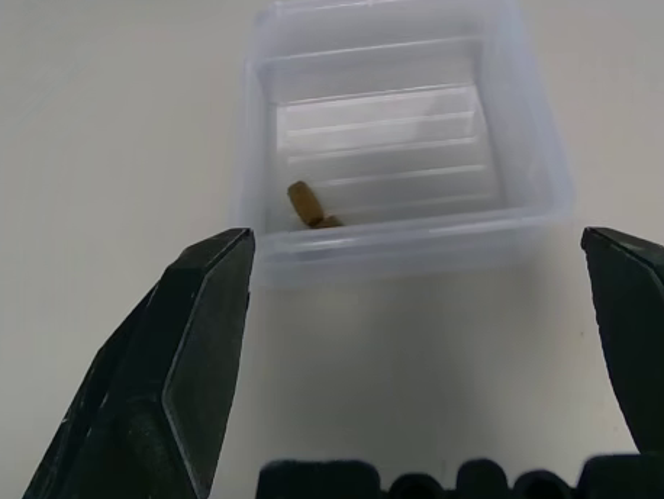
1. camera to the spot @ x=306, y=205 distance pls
Depth: 0.212 meters.
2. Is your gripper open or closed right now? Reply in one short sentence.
My gripper is open, with its two fingers spread wide apart.
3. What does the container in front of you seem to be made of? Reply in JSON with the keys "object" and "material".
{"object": "container", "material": "translucent plastic"}
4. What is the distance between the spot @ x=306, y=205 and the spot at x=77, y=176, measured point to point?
0.105 meters
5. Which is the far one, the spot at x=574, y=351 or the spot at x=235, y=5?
Farther: the spot at x=235, y=5
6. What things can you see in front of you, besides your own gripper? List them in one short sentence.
I can see a clear bin on a pale surface, with small brown pieces inside it.
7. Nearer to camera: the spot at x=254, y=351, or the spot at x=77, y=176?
The spot at x=254, y=351 is closer.
